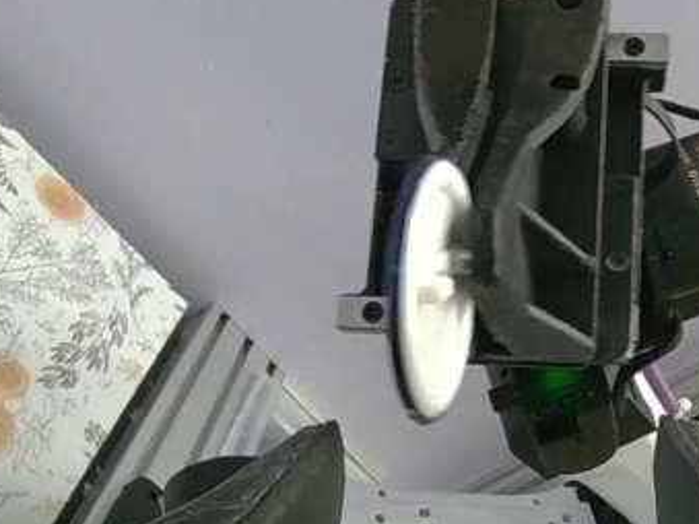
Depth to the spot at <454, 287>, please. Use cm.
about 14.5 centimeters
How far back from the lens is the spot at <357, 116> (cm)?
about 70.6 centimeters
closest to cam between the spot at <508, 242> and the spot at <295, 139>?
the spot at <508, 242>
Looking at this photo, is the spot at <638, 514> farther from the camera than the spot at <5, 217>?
no
